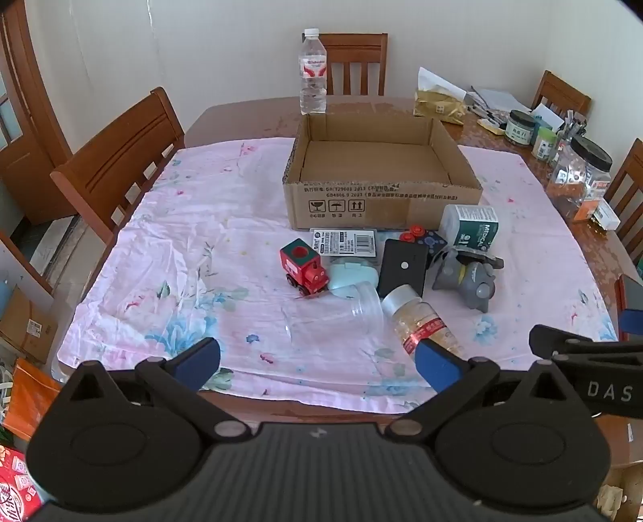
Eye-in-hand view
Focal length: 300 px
The pill bottle near 418,317 vs pixel 330,282: is the first one nearer the camera? -> Yes
So how far away from us is the black case near 404,267 in this picture in cm? Roughly is fine. Just the number. -> 32
the depth at the white medical tub near 472,227 in cm? Roughly is fine. Just the number. -> 32
Quick one: depth of the red toy train near 304,267 in cm? Roughly is fine. Just the number. -> 30
Determine whether pixel 234,173 or pixel 424,83 is closer to the camera. -> pixel 234,173
Give me the depth of pixel 281,355. Measure in cm. Roughly is fine. Just the number. -> 29
Depth estimate for pixel 115,302, please. Measure in cm. Roughly is fine. Just the number. -> 33
Does the camera see pixel 185,28 from a shorter distance than pixel 294,418? -> No
